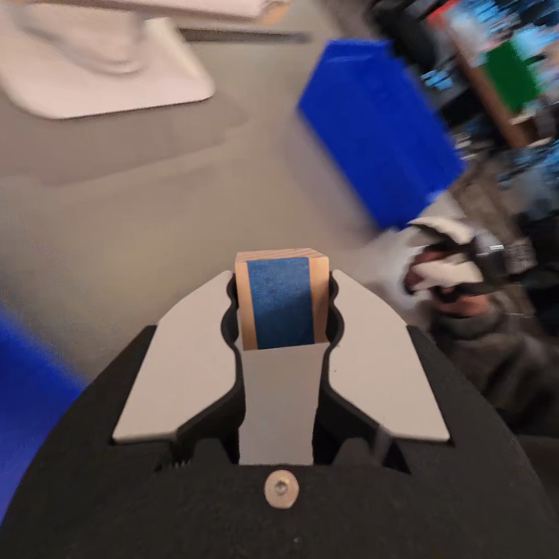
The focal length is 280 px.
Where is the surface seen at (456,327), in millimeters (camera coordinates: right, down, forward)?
(275, 77, 424)

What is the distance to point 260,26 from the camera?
0.54m

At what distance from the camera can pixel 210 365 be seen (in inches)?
3.03

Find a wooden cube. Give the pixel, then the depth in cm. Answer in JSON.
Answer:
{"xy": [281, 307], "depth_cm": 11.7}

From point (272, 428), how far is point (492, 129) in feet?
6.34

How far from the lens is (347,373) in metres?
0.07

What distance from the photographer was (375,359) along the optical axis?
0.255 ft

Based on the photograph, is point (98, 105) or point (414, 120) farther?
point (414, 120)

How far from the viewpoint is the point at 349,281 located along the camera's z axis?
11.4 centimetres

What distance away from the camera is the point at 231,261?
0.33 m

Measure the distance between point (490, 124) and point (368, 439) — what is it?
6.567ft

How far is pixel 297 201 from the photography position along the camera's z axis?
1.391ft

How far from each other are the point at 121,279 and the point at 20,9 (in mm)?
297

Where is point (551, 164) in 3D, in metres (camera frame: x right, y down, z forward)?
(3.862, -1.602, 3.972)

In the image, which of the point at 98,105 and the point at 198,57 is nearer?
the point at 98,105

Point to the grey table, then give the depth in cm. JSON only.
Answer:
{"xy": [114, 235], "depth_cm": 27.7}

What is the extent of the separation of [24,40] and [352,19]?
328.3cm

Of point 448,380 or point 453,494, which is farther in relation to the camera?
point 448,380

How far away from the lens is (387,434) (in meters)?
0.06
